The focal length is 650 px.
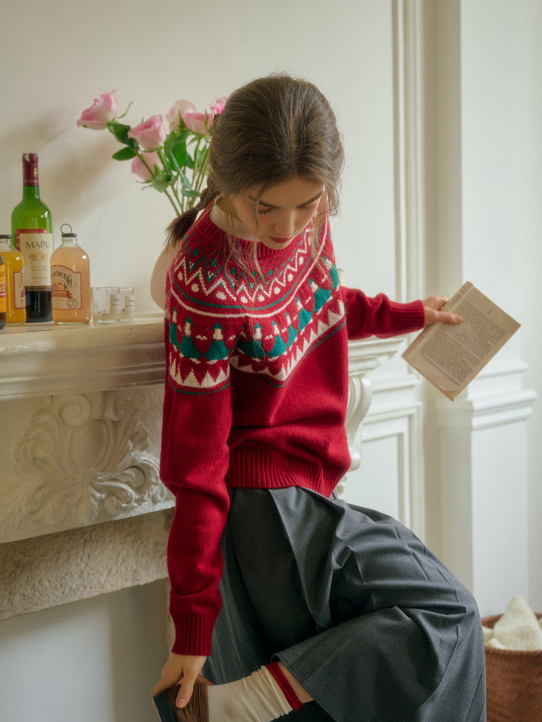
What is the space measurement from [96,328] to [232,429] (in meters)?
0.28

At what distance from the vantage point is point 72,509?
3.92ft

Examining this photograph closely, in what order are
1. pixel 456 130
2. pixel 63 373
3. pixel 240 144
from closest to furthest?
1. pixel 240 144
2. pixel 63 373
3. pixel 456 130

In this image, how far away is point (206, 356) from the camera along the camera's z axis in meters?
0.96

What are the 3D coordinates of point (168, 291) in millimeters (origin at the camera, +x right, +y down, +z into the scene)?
(-171, -116, 1082)

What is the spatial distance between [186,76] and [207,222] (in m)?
0.69

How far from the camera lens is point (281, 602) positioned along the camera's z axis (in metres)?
1.01

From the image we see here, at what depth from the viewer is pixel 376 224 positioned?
2.01m

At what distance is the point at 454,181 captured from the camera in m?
2.07

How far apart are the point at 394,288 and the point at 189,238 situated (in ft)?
3.86

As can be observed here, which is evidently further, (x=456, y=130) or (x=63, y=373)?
(x=456, y=130)

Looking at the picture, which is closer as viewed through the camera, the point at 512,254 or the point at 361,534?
the point at 361,534

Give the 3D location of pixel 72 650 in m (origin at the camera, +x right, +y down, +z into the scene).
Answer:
(-0.44, 0.64, 1.43)

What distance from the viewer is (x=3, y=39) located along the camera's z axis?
126 cm

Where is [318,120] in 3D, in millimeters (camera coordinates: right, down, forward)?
(67, -340, 916)

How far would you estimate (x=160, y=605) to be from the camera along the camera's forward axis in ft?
5.10

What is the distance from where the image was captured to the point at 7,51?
1.26m

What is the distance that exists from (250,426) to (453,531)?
1363 millimetres

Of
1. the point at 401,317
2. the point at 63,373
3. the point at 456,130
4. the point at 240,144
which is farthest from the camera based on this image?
the point at 456,130

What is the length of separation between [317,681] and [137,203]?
41.2 inches

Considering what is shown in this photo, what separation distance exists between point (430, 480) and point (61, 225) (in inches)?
58.5

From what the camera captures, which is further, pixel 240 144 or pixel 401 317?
pixel 401 317

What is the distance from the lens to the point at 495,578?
2199 millimetres
